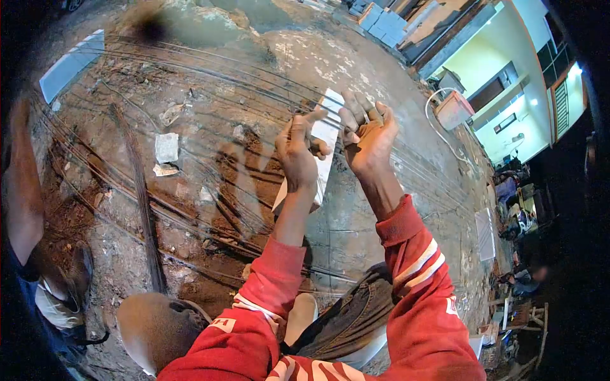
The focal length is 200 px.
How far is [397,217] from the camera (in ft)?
0.904

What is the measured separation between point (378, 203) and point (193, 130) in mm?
738

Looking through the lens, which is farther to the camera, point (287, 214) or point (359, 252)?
point (359, 252)

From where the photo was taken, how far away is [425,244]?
258 mm

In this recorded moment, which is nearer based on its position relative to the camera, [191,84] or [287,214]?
[287,214]

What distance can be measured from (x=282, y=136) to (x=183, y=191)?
1.662ft

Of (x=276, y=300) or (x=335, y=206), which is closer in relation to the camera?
(x=276, y=300)

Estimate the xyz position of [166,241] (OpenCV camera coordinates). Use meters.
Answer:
(-0.431, 0.191, 0.497)

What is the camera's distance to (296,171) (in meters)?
0.276

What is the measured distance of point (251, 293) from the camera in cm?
28.8

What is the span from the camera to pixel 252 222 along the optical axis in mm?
667

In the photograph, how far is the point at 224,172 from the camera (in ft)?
2.287

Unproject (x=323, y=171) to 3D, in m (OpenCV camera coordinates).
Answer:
(0.068, -0.034, 0.611)

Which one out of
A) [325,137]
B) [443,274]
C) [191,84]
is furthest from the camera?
[191,84]

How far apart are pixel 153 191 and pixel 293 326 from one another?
666 millimetres

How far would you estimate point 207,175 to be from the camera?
2.178 feet

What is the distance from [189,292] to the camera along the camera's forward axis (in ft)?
1.526

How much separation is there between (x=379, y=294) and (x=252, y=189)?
571mm

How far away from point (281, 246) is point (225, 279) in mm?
380

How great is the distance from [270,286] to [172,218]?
1.486 ft

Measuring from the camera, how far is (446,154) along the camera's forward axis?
1900 mm

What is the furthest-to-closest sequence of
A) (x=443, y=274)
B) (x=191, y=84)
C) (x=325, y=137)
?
(x=191, y=84), (x=325, y=137), (x=443, y=274)

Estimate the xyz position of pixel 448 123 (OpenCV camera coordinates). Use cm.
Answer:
(240.6, -95.9, 240.7)
